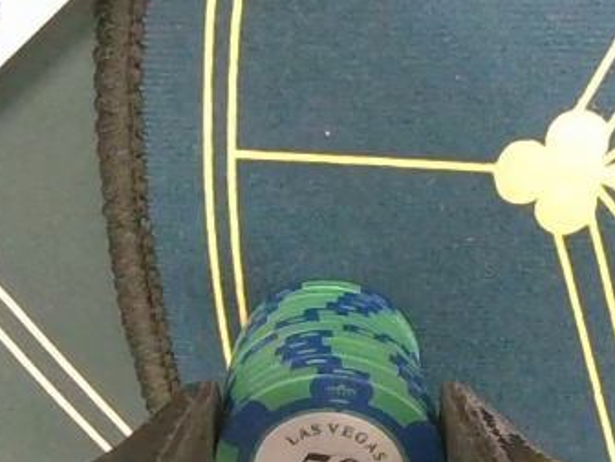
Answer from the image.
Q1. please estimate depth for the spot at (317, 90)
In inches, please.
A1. The camera is 6.0 in from the spot at (317, 90).

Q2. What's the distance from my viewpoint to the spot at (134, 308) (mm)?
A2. It's roughly 171 mm from the lens.

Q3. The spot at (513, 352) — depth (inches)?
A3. Close to 6.6 in.

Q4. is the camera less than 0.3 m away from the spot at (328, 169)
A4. yes

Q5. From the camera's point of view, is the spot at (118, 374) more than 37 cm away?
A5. no

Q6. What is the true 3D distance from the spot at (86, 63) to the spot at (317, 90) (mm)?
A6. It comes to 45 mm.

